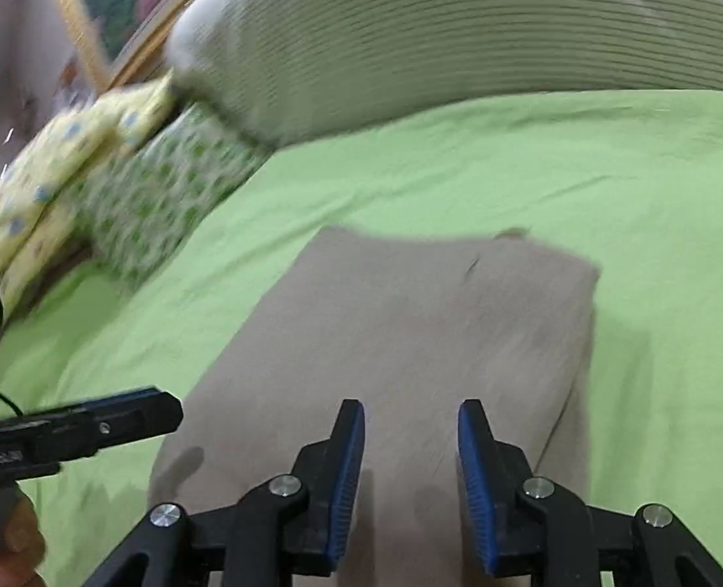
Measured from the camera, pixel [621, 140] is 311 millimetres away.
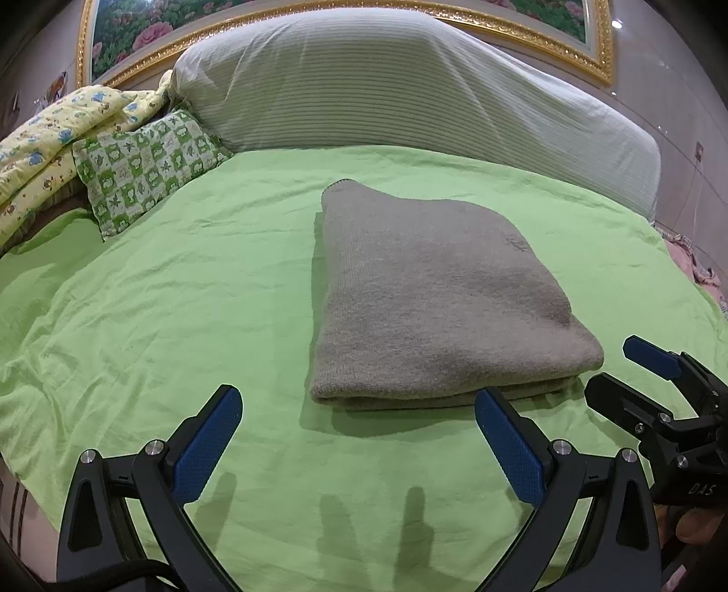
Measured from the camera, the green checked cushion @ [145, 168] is 401 millimetres away.
